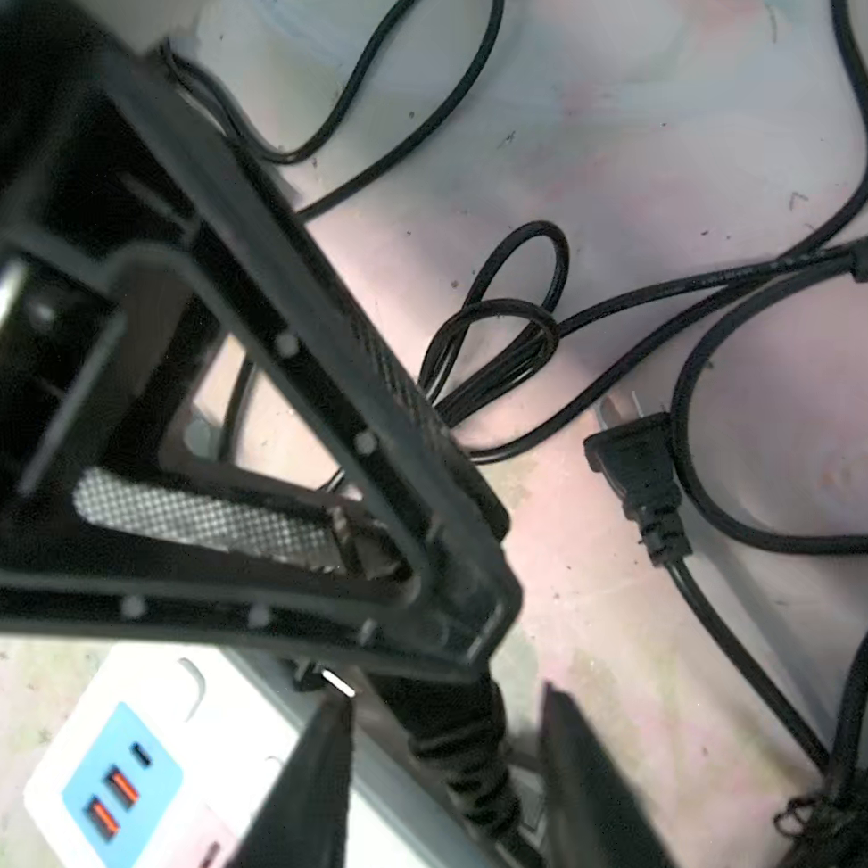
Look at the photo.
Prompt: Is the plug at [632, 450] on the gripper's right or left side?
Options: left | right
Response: right

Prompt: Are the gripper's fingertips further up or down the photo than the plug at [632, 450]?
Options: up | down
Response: down

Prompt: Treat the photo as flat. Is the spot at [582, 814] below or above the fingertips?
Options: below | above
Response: below

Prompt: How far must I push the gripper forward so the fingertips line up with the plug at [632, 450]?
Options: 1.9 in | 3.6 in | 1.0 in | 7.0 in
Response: 3.6 in

